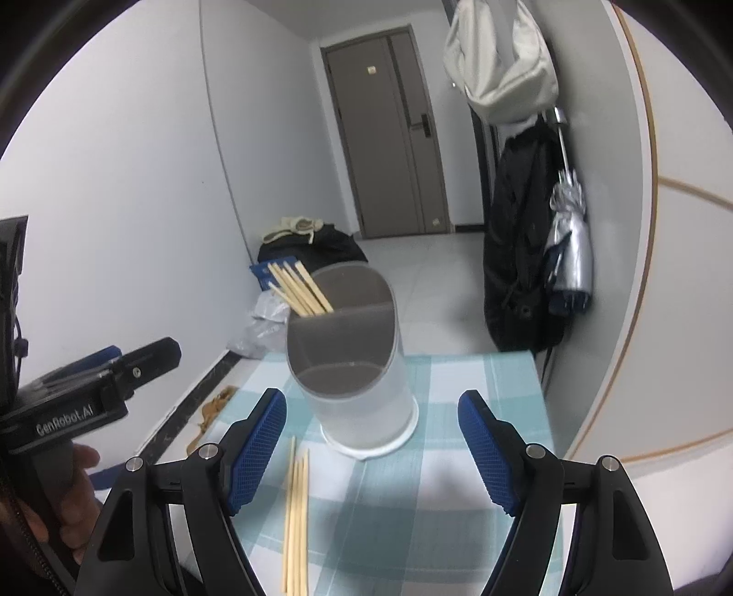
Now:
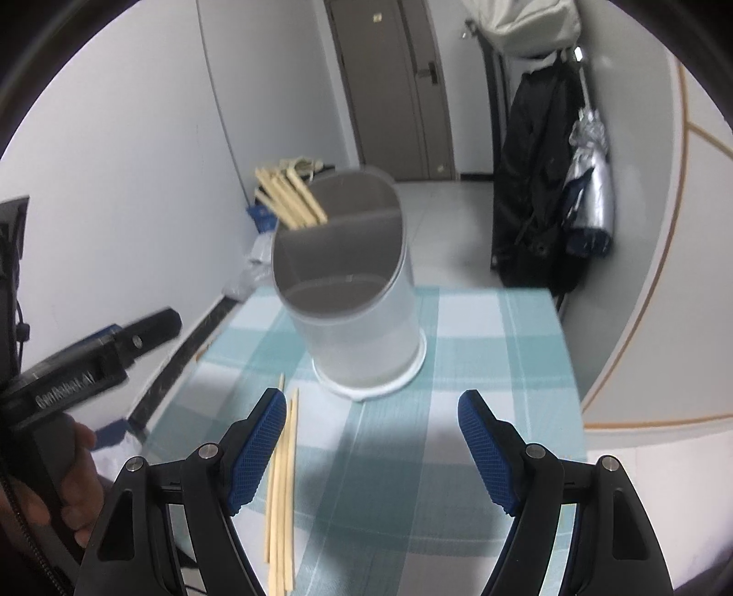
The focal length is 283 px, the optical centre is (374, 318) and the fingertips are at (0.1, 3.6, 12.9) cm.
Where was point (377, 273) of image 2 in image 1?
[375, 362]
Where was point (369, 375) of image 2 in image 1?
[370, 439]
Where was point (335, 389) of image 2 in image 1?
[341, 450]
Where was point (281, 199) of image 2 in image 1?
[291, 289]
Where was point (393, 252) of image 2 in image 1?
[388, 341]
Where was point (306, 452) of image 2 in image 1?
[317, 503]
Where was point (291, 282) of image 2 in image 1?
[303, 366]
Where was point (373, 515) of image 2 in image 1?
[375, 553]
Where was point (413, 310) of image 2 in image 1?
[407, 380]
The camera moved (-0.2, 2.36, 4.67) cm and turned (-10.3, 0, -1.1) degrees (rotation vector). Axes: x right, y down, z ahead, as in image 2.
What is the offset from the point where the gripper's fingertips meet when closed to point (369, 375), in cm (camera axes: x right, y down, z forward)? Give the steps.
In image 1: (370, 439)
Lens distortion: small
Without the rotation = (370, 439) rotated by (10.3, 0, 1.1) degrees = (369, 382)
Parallax in y = 382 − 375 = 7 px, too small to triangulate
Depth ≈ 23.3 cm
Right of the camera = (x − centre x) × depth ÷ focal length = (369 − 374) × 23.3 ÷ 283 = -0.4 cm
Down from the camera = (y − centre y) × depth ÷ focal length = (375 − 318) × 23.3 ÷ 283 = 4.7 cm
From the fingertips = (right, down, depth) − fingertips = (-0.4, 4.7, 23.3) − (0.1, 3.6, 12.9) = (-0.5, 1.1, 10.4) cm
Would closing now pinch that exact spot? no
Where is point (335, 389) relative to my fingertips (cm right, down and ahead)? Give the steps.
In image 1: (341, 450)
Lens distortion: small
Without the rotation = (341, 450) rotated by (10.3, 0, 1.1) degrees = (341, 392)
Parallax in x = 341 − 335 = 6 px, too small to triangulate
Depth ≈ 25.8 cm
Right of the camera ≈ -3.6 cm
Down from the camera ≈ 6.7 cm
From the fingertips = (right, down, depth) − fingertips = (-3.6, 6.7, 25.8) − (0.1, 3.6, 12.9) = (-3.7, 3.1, 12.9) cm
Would closing now pinch that exact spot? no
